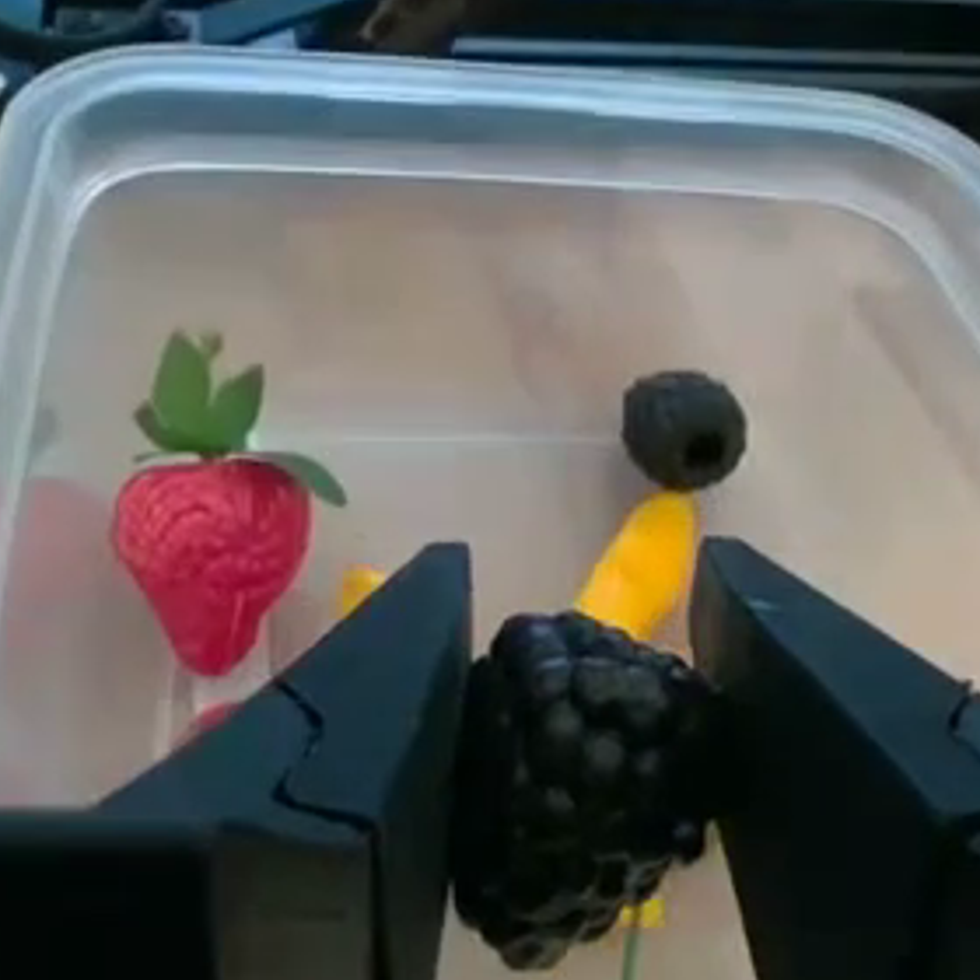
### To grasp the small dark round berry seen at (684,428), what opening width is needed?
1: 2.4 cm
2: 1.3 cm
1

### How far is the small dark round berry seen at (684,428) from where the picture was taken?
1: 7.5 cm
2: 21.1 cm
3: 35.3 cm
4: 12.6 cm
2

### From the camera's point of view, which is nearer: the yellow stick or the black bumpy berry seen at (568,771)?
1: the yellow stick
2: the black bumpy berry
2

### What distance is the red strawberry from the camera at?
1: 26.0 cm
2: 16.9 cm
2

